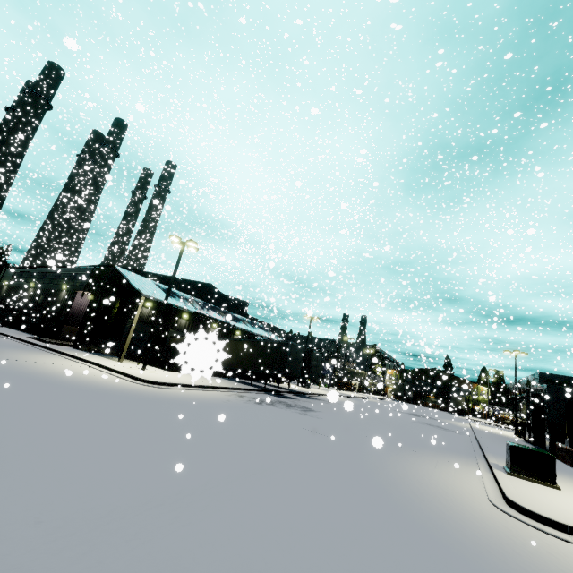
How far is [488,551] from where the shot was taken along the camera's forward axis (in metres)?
5.23

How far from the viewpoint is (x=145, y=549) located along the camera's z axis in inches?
137

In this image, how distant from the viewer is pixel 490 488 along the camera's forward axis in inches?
363

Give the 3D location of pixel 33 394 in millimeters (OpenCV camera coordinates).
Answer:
(-8132, 3468, 9211)

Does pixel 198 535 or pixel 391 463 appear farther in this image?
pixel 391 463

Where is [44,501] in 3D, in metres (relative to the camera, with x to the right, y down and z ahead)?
(-3.35, 2.98, 3.97)

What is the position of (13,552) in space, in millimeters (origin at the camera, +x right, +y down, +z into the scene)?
(-2875, 2809, 3021)

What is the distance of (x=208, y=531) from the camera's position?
409cm

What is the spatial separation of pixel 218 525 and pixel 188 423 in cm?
587

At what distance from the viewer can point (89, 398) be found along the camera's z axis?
33.2 ft

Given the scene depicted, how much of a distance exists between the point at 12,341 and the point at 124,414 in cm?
2179

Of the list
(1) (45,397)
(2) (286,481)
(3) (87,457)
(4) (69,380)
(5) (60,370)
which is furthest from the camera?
(5) (60,370)

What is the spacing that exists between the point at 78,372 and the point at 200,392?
6413 mm

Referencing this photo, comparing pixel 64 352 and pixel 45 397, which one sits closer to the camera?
pixel 45 397

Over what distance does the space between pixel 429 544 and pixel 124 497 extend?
5229 mm

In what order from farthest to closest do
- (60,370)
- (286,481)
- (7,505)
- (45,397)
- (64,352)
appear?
(64,352)
(60,370)
(45,397)
(286,481)
(7,505)

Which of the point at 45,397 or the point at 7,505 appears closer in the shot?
the point at 7,505

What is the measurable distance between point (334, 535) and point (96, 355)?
2420cm

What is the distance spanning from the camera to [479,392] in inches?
2822

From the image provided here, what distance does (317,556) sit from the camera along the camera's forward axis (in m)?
4.04

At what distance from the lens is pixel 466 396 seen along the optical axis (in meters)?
72.6

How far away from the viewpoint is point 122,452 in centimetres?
617

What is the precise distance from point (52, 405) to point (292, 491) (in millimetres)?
7510
